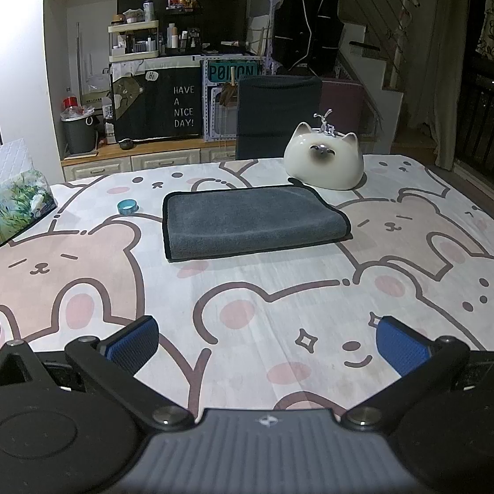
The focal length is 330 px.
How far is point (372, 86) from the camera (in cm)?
225.6
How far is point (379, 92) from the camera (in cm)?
230.4
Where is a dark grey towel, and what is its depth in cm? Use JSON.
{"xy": [252, 220], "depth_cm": 55.9}
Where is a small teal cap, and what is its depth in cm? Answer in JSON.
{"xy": [127, 207], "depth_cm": 57.3}
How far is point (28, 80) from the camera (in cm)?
149.2
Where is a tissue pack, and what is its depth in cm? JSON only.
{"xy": [5, 202], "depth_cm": 46.6}
